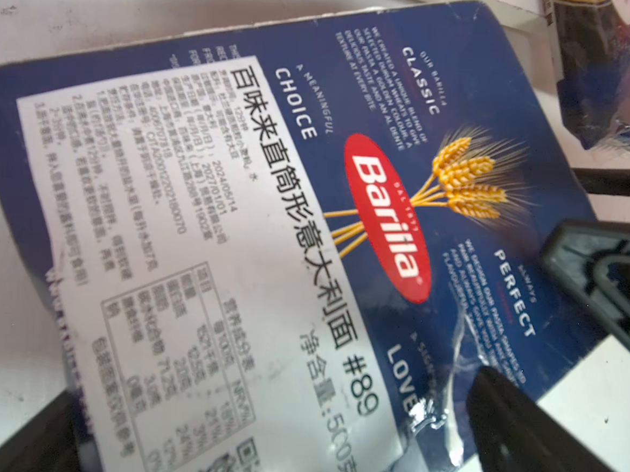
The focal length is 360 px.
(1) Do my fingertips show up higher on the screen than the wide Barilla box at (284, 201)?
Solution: No.
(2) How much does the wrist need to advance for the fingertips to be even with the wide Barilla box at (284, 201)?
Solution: 0.030 m.
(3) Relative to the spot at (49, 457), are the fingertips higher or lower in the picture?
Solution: Higher.
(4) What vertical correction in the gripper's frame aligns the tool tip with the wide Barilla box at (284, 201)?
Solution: 0.037 m up.
